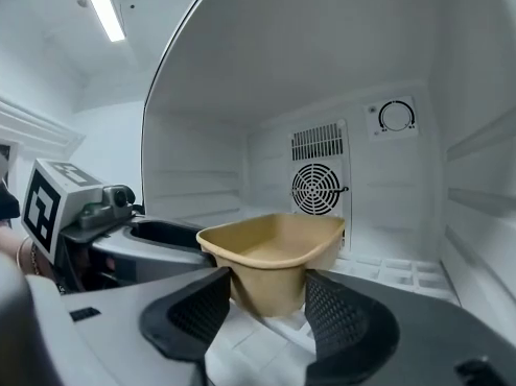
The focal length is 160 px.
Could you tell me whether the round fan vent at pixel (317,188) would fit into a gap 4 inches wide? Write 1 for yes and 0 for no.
1
